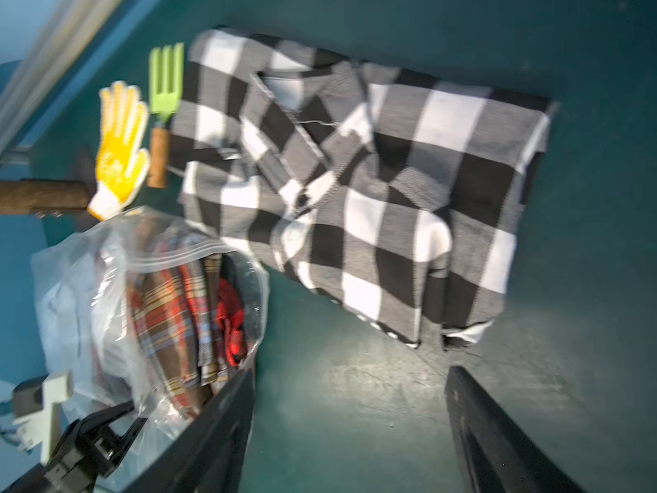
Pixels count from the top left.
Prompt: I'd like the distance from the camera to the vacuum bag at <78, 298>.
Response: Approx. 56.6cm

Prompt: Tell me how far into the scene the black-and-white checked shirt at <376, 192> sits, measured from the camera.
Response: Approx. 21.4cm

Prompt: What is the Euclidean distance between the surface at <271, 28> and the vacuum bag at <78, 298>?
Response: Approx. 59.2cm

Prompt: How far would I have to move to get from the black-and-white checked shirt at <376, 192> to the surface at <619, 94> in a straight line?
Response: Approx. 17.3cm

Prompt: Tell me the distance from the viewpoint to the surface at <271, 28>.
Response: Approx. 29.8cm

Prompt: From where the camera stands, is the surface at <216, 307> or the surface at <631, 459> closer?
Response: The surface at <631, 459>

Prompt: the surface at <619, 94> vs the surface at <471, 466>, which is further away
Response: The surface at <619, 94>

